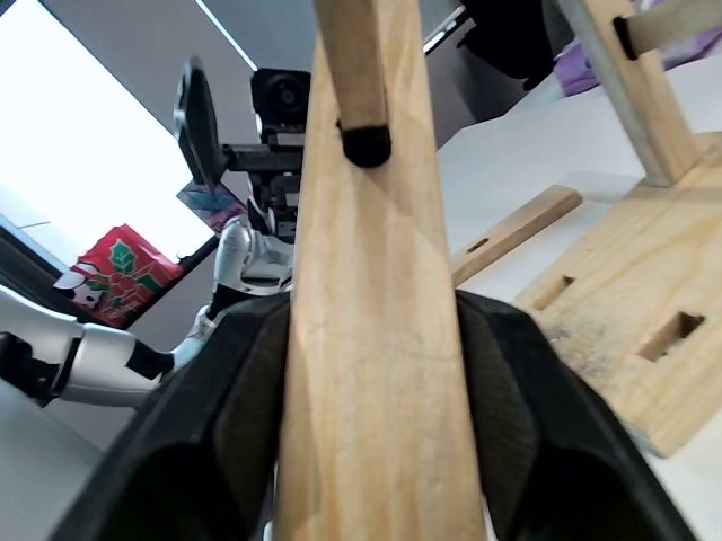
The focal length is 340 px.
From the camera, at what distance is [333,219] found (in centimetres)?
9.2

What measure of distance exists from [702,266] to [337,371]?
235 millimetres

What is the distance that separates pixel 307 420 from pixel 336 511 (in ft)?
0.058

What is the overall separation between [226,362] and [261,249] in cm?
27.3

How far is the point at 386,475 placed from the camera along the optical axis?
69 mm

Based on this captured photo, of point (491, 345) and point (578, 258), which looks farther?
point (578, 258)

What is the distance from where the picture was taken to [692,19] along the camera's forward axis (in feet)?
0.565

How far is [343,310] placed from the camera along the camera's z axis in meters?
0.083

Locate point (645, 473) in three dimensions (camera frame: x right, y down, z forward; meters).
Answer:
(0.039, 0.026, 0.048)

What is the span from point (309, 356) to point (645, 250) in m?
0.256

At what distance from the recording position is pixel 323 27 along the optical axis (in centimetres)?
6.9

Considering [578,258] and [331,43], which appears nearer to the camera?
[331,43]

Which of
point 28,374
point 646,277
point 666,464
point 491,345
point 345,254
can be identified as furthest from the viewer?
point 28,374

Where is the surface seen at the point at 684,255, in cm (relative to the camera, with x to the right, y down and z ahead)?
(19.6, -2.0, 20.9)

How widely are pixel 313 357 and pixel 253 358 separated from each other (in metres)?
0.017

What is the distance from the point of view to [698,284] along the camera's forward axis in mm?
190

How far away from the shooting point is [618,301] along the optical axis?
217 mm

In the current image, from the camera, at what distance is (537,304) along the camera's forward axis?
10.35 inches

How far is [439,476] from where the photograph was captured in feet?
0.224

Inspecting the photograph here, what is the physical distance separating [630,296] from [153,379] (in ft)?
1.393

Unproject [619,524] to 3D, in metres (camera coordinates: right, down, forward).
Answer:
(0.036, 0.034, 0.048)

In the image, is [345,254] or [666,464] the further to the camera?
[666,464]

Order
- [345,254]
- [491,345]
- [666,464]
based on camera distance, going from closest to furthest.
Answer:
[491,345] → [345,254] → [666,464]
